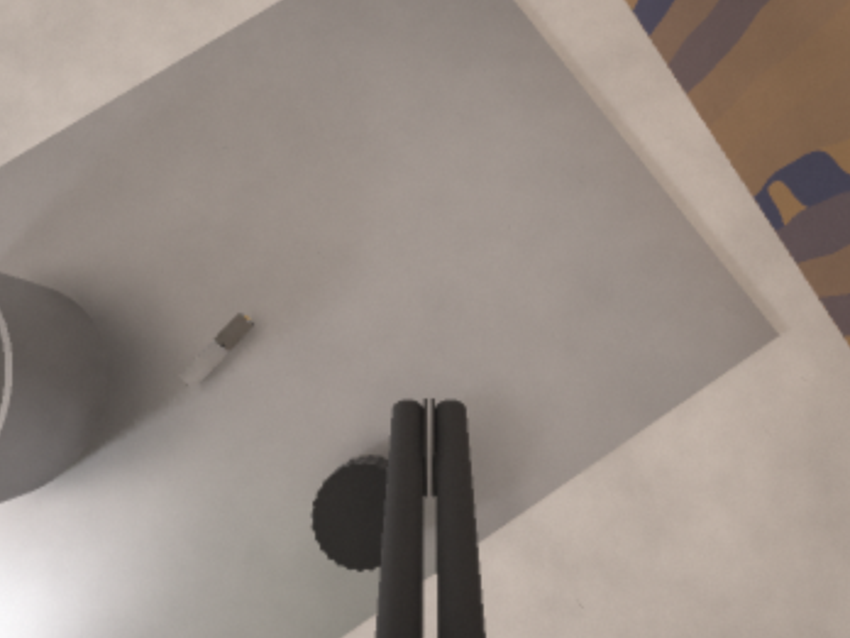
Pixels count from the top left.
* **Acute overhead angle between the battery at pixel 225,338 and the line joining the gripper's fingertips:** 48°
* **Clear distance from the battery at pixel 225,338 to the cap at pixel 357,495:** 3.3 inches
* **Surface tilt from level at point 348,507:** 0°
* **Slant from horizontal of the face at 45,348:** 87°
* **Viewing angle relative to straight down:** 7°
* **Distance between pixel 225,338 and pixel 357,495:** 4.1 inches
